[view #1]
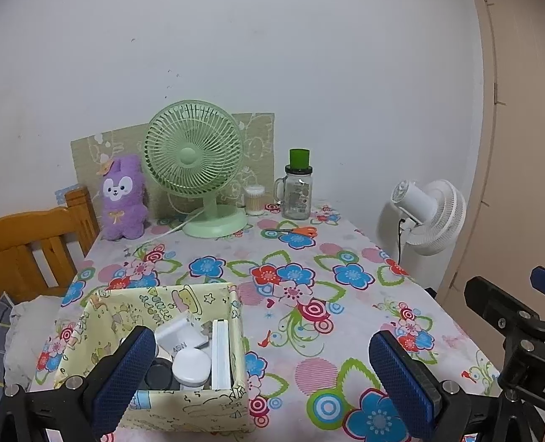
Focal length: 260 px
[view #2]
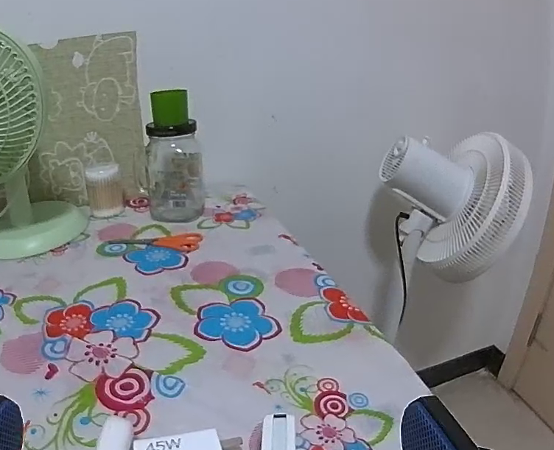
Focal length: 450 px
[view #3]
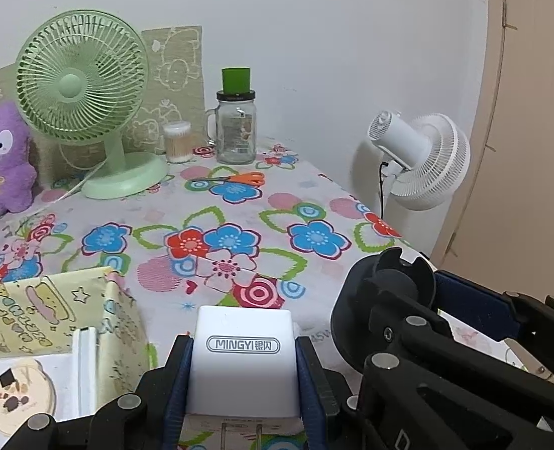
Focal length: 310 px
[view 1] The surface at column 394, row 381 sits 77 millimetres from the camera.
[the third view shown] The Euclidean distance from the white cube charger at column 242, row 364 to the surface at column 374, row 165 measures 953 millimetres.
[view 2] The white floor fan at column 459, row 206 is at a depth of 756 millimetres.
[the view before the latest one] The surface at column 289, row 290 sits 483 millimetres from the camera.
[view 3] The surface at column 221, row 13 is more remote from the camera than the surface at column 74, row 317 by 339 millimetres.
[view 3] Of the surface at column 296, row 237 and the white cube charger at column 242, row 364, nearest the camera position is the white cube charger at column 242, row 364.
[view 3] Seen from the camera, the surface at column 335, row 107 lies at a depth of 789 millimetres.
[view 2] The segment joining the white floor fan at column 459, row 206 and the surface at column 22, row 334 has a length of 695 millimetres.
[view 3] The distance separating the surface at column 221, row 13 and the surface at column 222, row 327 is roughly 662 millimetres.
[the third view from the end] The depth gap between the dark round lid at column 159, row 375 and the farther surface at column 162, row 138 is 228 millimetres.
